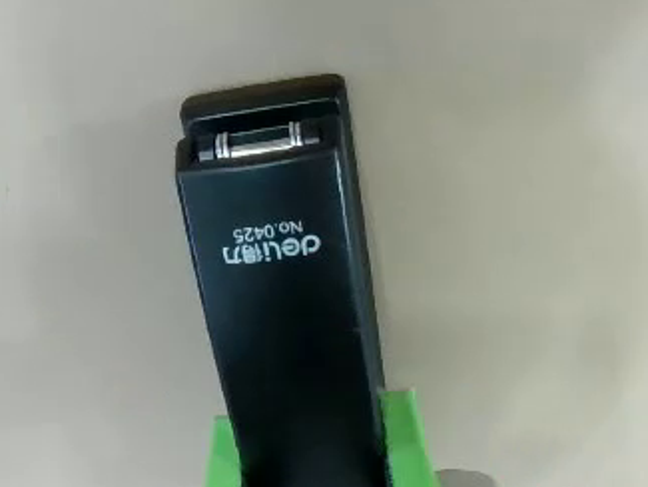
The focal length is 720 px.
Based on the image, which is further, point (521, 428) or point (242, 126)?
point (521, 428)

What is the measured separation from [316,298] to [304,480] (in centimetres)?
3.6

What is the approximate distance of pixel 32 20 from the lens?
115mm

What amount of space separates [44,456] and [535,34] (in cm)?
14.9

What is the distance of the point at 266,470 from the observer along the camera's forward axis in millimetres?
125

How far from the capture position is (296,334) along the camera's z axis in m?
0.116

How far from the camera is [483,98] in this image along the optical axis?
0.137m

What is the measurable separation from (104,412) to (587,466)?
139mm

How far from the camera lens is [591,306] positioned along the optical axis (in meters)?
0.168

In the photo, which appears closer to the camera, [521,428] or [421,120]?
[421,120]

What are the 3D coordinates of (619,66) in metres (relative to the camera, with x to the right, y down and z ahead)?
(0.061, -0.036, 0.137)

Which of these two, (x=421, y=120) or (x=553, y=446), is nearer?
(x=421, y=120)

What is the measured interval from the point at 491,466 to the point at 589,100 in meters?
0.106

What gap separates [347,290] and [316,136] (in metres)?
0.024

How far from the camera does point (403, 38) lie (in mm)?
128

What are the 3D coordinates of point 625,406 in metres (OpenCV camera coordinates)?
(0.085, 0.045, 0.189)

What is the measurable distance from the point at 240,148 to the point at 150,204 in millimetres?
35

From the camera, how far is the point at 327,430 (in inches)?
4.83

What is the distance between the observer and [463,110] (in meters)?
0.138

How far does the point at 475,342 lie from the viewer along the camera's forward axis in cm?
16.8

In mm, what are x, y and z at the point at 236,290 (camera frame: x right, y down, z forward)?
(-14, 7, 113)
